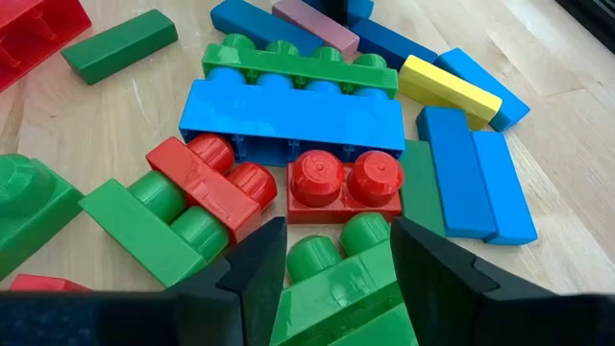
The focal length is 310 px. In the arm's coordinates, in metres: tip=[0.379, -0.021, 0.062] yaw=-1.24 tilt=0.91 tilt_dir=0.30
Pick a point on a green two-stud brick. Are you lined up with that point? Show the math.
Green two-stud brick: at (337, 278)
Spot straight below the gripper: (330, 261)
Offset right in the picture ~ 0.004 m
Offset up in the picture ~ -0.008 m
Picture right, in the arm's axes = (cos(yaw), sin(yaw)) = (cos(-1.24), sin(-1.24)) = (0.325, -0.946)
Picture up, in the arm's axes = (-sin(yaw), cos(yaw)) = (0.946, 0.325)
Move = offset right * picture right + offset up * picture up = 0.004 * (0.325, -0.946) + (-0.008) * (0.946, 0.325) = (-0.006, -0.006) m
Target = tip + move = (0.379, -0.021) + (-0.006, -0.006) = (0.373, -0.027) m
Distance to move = sqrt((-0.006)**2 + (-0.006)**2) = 0.008 m
Lined up (within 0.02 m)? 0.008 < 0.02, so yes
